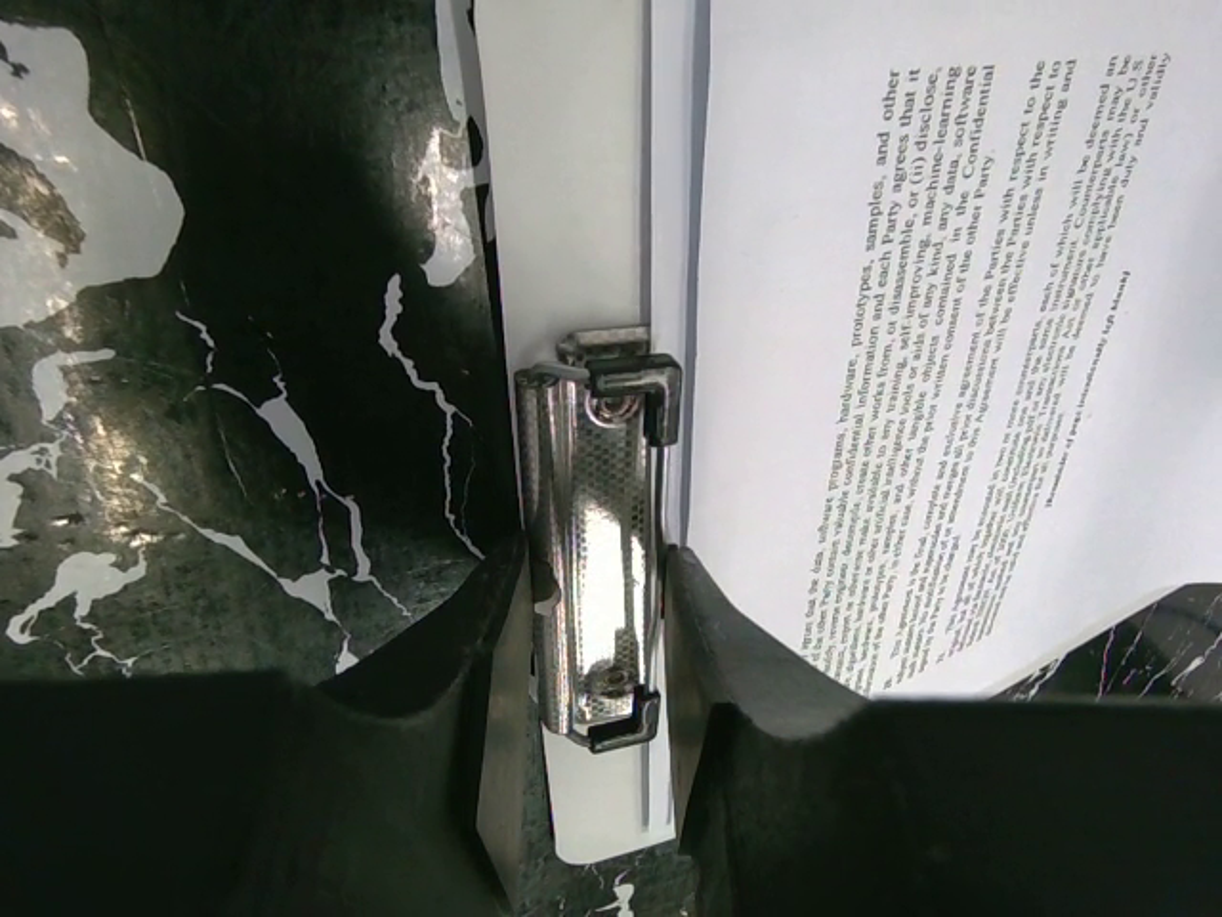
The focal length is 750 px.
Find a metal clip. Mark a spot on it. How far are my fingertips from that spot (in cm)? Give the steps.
Where the fingertips would meet: at (604, 562), depth ~ 14.9 cm
Metal clip: at (596, 409), depth ~ 12.8 cm
Ahead = object depth - fingertip depth = 12.8 - 14.9 = -2.1 cm
Right of the fingertips ~ -0.1 cm
Down from the fingertips ~ -2.9 cm
Total distance = sqrt(ahead**2 + right**2 + down**2) = sqrt((-2.1)**2 + (-0.1)**2 + (-2.9)**2) = 3.6 cm
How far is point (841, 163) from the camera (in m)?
0.14
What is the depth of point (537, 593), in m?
0.11
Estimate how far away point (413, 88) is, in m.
0.10
